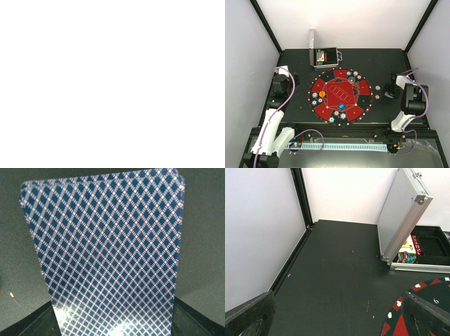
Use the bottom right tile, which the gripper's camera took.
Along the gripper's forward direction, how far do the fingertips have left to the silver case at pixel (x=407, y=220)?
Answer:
The silver case at pixel (x=407, y=220) is 22.9 cm ahead.
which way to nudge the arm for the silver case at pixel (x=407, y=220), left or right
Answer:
Right!
